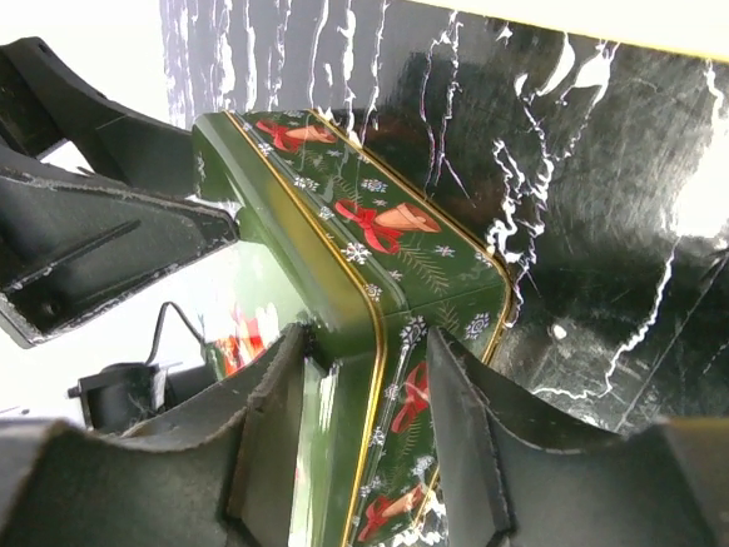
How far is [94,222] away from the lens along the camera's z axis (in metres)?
0.18

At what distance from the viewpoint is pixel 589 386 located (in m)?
0.14

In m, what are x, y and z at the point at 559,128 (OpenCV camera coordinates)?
(0.054, -0.041, 0.136)

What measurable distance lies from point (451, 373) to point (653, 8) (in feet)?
0.29

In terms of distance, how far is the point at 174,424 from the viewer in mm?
78

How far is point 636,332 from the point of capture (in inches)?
5.01

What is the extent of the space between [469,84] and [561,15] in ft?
0.15

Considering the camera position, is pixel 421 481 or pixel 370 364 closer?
pixel 370 364

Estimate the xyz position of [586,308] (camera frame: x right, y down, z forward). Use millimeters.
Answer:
(64, 10, 139)

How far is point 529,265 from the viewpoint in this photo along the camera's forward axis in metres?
0.15

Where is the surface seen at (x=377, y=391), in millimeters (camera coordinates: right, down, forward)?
(4, 35, 148)

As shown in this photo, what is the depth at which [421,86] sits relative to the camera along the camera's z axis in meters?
0.18

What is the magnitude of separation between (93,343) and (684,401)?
0.84m

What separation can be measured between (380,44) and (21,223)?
150 millimetres

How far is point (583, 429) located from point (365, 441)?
102 millimetres

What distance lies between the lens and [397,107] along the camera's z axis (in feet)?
0.65

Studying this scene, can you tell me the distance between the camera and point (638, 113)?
0.381 feet

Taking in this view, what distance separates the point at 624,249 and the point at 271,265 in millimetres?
110

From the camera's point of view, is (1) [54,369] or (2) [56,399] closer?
(2) [56,399]

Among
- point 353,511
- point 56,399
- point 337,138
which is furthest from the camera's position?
point 56,399

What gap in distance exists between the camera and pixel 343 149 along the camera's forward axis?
22.2 centimetres

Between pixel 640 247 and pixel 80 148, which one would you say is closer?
pixel 640 247

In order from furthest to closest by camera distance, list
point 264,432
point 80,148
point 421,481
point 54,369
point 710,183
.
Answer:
point 54,369 > point 80,148 > point 421,481 > point 710,183 > point 264,432
